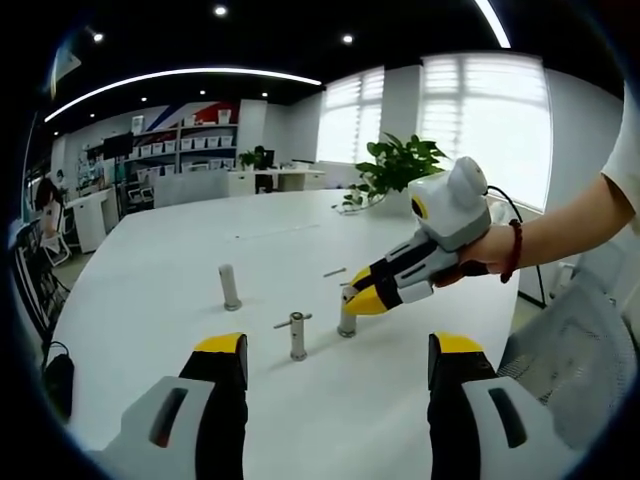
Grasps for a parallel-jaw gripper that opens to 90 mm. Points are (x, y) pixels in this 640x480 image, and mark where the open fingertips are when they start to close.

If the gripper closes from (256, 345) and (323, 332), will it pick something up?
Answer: Yes

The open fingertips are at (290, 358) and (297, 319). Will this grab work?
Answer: Yes

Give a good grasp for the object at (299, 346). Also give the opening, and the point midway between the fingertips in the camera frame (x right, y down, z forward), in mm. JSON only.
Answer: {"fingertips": [[273, 332], [309, 343]], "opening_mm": 39, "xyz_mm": [-44, 97, 199]}

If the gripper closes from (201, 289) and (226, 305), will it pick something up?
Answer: No

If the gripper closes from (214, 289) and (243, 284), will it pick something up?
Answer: Yes

